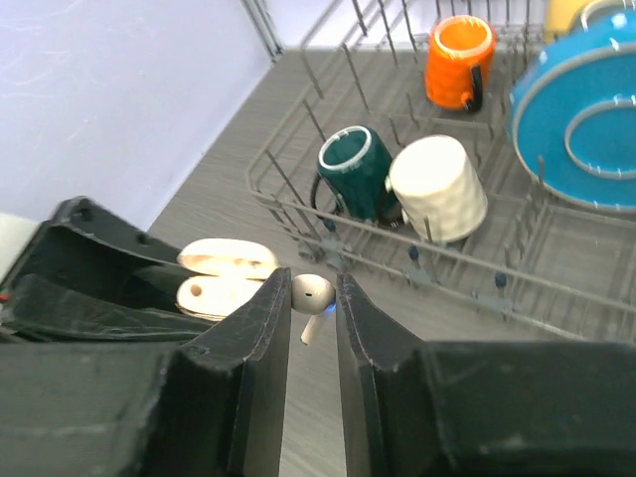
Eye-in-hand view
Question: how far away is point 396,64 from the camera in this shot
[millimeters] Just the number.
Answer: 688

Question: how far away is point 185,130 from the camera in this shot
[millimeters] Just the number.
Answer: 797

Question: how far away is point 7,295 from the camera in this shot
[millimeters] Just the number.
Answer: 180

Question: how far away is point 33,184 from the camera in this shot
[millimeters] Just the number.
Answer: 599

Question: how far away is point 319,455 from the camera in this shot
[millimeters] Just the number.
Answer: 408

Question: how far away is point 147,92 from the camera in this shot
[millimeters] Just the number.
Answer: 711

